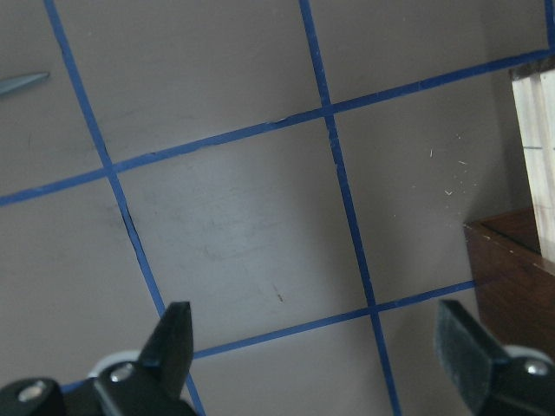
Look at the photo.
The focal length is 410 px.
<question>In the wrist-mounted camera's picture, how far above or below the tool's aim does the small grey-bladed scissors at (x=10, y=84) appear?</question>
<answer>0.107 metres up</answer>
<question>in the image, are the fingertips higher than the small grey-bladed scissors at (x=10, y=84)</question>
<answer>Nope</answer>
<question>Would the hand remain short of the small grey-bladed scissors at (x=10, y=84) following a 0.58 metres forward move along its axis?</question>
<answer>Nope</answer>
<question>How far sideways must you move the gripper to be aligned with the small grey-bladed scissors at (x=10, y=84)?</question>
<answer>0.289 metres to the left</answer>
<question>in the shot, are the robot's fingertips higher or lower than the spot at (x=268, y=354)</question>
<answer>Higher</answer>
